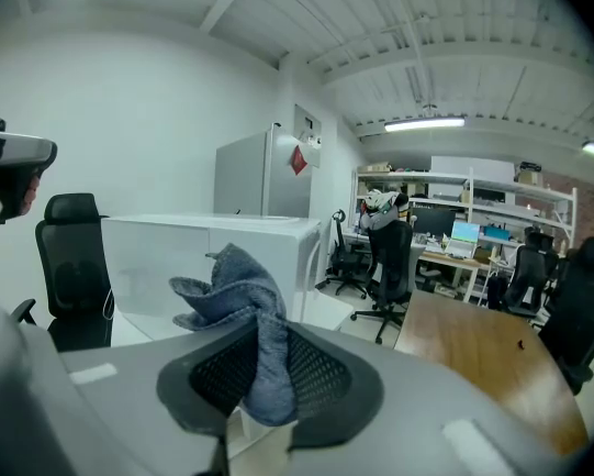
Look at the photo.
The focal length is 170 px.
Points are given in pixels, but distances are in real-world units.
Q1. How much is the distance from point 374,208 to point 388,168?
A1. The distance is about 1.93 m.

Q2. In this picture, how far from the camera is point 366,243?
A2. About 2.59 m from the camera.

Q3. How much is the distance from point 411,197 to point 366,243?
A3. Straight line: 1.17 m.

